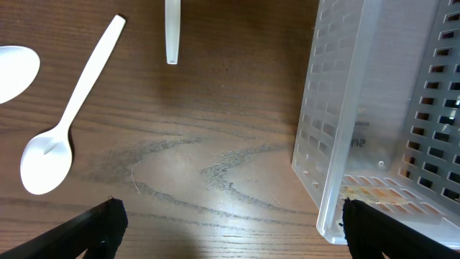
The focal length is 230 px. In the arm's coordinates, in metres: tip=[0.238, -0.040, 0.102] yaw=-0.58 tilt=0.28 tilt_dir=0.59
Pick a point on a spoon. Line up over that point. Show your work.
Spoon: pixel (19, 60)
Spot straight below the gripper: (216, 142)
Offset right in the image ≈ -0.150 m
Offset up in the image ≈ 0.068 m
Image right, in the arm's axes = (cos(yaw), sin(yaw)) = (cos(-0.58), sin(-0.58)) = (0.836, -0.548)
Image up, in the arm's axes = (-sin(yaw), cos(yaw)) = (0.548, 0.836)
Move = offset right × image right + offset up × image up = -0.150 × (0.836, -0.548) + 0.068 × (0.548, 0.836) = (-0.088, 0.139) m
New position = tip + move = (0.238, -0.040) + (-0.088, 0.139) = (0.150, 0.099) m
Distance to move = √((-0.088)² + 0.139²) = 0.165 m
Lined up before the move (within 0.02 m)? 0.165 ≥ 0.02, so no
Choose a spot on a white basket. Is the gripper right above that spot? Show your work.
White basket: pixel (381, 103)
Spot straight below the gripper: (216, 142)
Offset right in the image ≈ 0.150 m
Offset up in the image ≈ 0.035 m
Image right, in the arm's axes = (cos(yaw), sin(yaw)) = (cos(-0.58), sin(-0.58)) = (0.836, -0.548)
Image up, in the arm's axes = (-sin(yaw), cos(yaw)) = (0.548, 0.836)
Move = offset right × image right + offset up × image up = 0.150 × (0.836, -0.548) + 0.035 × (0.548, 0.836) = (0.145, -0.053) m
New position = tip + move = (0.238, -0.040) + (0.145, -0.053) = (0.383, -0.093) m
Distance to move = √(0.145² + (-0.053)²) = 0.154 m
Lined up (within 0.02 m)? 0.154 ≥ 0.02, so no
